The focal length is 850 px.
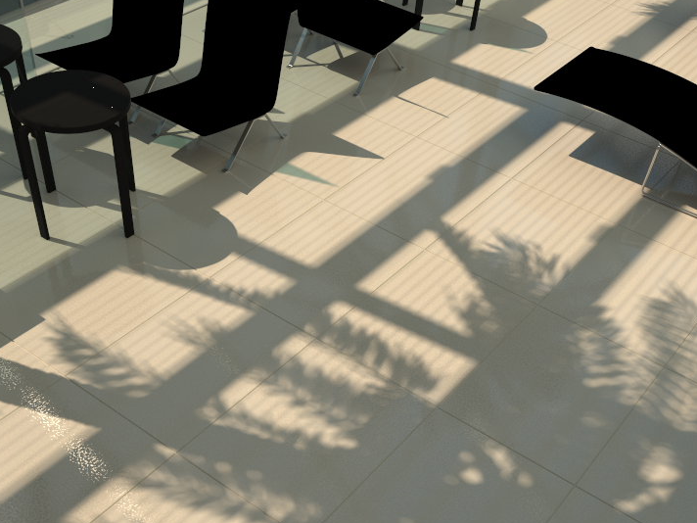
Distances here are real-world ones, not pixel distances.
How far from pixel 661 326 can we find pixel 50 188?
3979 mm

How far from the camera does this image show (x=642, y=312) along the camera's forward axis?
5.31 m

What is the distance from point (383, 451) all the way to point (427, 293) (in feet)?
4.36

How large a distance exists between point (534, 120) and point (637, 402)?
3.03 m

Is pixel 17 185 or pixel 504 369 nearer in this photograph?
pixel 504 369

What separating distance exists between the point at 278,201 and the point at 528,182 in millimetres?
1804

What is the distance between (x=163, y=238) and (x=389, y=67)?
2.97 m

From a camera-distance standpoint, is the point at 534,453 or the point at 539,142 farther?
the point at 539,142

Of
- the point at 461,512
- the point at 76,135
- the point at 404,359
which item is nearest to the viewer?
the point at 461,512

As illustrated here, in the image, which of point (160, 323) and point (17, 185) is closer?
point (160, 323)

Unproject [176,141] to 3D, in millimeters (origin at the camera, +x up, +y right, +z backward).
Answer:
(843, -1242, -6453)

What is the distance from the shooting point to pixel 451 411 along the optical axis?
4.50 metres

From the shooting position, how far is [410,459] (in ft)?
13.8

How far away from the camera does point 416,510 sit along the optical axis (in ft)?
13.0

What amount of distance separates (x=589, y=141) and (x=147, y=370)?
158 inches

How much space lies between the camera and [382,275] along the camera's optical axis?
5.39 meters

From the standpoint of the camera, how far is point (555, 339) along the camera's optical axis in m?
5.04

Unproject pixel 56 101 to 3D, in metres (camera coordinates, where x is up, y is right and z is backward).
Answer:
(0.90, -1.68, -5.17)

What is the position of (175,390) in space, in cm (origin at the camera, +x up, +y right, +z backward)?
(-67, -91, -446)

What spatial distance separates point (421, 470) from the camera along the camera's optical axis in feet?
13.7

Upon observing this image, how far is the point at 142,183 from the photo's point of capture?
19.7ft

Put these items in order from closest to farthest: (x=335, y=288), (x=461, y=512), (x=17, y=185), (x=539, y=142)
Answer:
(x=461, y=512), (x=335, y=288), (x=17, y=185), (x=539, y=142)

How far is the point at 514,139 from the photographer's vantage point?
270 inches
